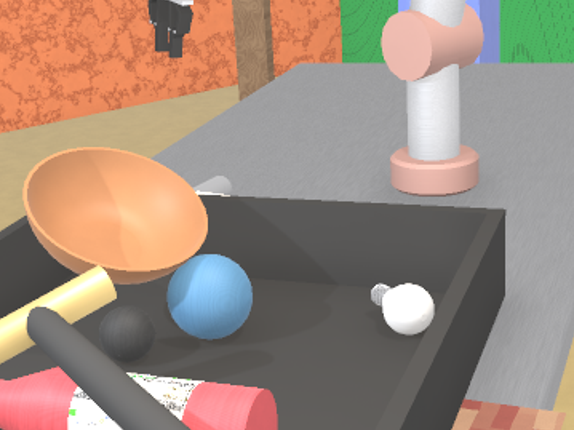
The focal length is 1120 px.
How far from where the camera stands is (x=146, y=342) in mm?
832

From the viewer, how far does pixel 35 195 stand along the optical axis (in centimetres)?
87.7

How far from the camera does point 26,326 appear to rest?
2.431 ft

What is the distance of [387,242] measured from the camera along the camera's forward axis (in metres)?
0.941

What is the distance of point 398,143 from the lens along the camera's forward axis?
139.5 cm

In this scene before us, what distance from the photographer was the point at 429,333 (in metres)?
0.701

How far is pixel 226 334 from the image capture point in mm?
865

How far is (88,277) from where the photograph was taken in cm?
76.5

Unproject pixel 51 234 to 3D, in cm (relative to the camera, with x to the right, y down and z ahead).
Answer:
(-18.7, 1.5, 88.1)

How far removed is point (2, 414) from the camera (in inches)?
27.90
